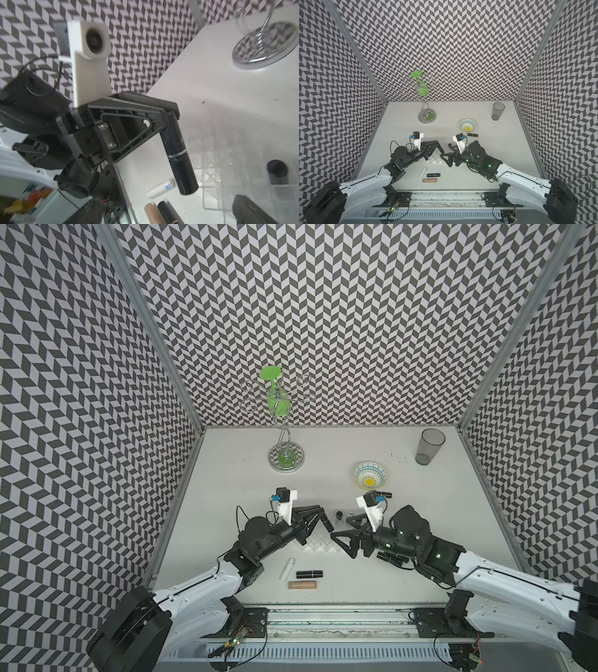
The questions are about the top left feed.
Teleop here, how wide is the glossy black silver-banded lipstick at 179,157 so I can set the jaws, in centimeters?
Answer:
approximately 1.8 centimeters
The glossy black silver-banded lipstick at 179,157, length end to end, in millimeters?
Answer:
approximately 63 millimeters
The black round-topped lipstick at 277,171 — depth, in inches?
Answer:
approximately 6.3 inches
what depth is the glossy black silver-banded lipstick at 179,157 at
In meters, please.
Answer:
approximately 0.123 meters
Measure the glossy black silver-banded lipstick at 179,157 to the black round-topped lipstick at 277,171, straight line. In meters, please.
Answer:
approximately 0.129 meters
